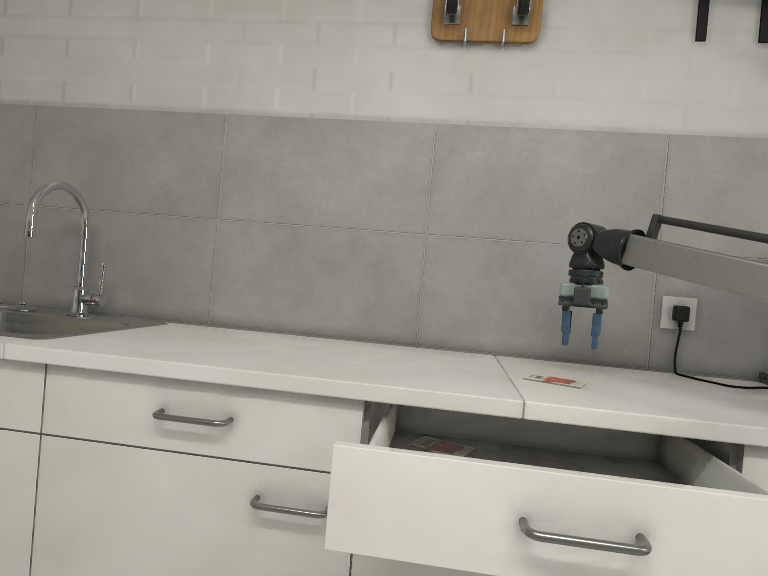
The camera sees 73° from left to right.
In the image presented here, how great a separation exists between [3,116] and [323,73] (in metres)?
1.00

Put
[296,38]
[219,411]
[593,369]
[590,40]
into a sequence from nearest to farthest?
1. [219,411]
2. [593,369]
3. [590,40]
4. [296,38]

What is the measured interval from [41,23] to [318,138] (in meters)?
0.94

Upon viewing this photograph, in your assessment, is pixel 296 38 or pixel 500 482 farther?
pixel 296 38

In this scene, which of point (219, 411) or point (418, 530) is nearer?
point (418, 530)

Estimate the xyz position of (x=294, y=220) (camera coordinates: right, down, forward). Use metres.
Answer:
(-0.252, -0.190, 1.454)

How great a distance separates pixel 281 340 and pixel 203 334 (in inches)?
7.69

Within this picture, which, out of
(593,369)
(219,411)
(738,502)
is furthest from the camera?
(593,369)

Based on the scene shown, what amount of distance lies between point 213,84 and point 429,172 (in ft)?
2.24

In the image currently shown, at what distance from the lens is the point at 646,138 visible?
4.379 feet

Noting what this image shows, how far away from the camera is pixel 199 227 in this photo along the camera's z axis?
149.0 centimetres

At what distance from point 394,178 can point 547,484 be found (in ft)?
3.24

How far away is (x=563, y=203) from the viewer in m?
1.36

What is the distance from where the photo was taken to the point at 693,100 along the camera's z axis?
1.33m

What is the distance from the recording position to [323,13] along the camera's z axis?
1.45 m

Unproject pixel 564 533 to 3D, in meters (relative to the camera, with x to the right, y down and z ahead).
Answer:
(0.209, 0.284, 0.596)

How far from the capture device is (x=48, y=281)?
5.087 ft

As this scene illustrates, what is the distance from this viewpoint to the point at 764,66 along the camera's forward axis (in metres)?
1.31

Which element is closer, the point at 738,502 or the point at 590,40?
the point at 738,502

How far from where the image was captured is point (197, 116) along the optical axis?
1.49 metres

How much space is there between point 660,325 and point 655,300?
65mm

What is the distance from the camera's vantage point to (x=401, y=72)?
142.4 centimetres

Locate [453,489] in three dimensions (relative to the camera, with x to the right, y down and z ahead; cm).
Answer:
(8.3, 23.9, 61.3)
